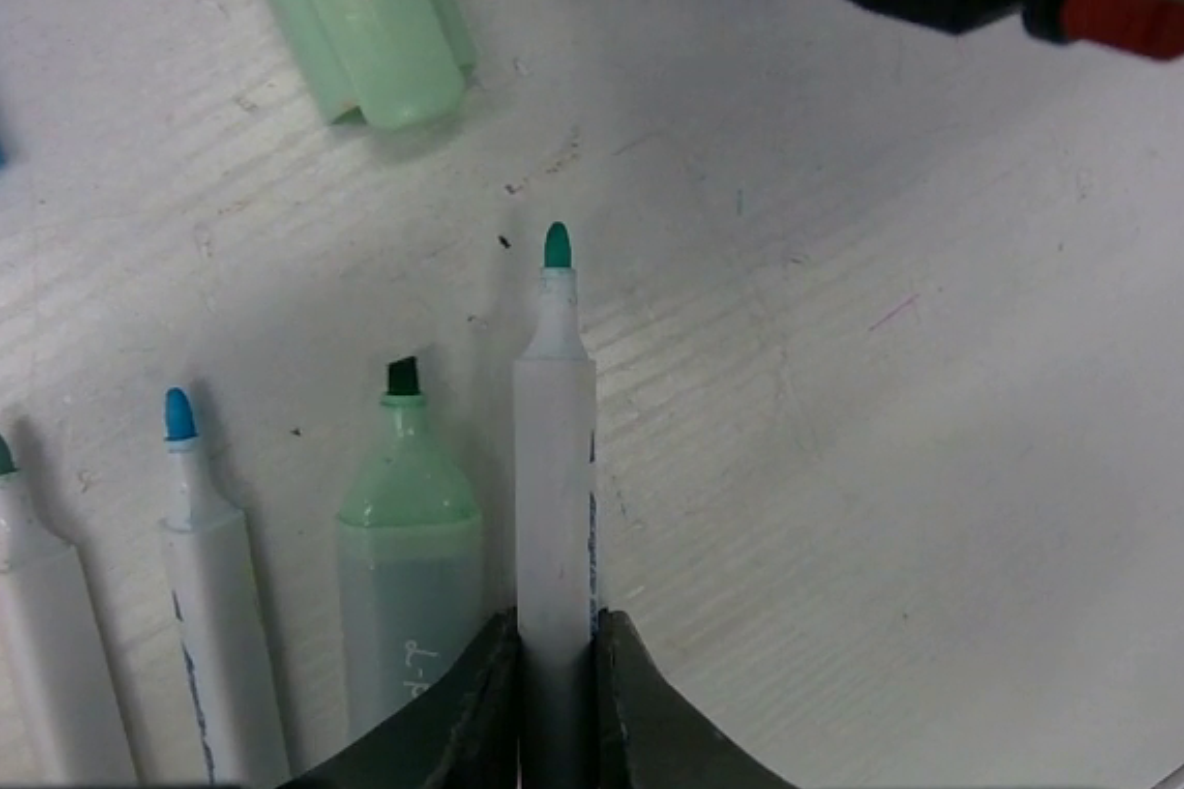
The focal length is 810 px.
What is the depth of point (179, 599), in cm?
12.7
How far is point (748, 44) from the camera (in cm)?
13.5
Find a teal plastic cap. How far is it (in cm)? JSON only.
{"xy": [386, 52], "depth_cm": 10.7}
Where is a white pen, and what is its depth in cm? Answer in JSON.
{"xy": [36, 585], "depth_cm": 12.1}
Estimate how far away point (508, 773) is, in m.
0.110
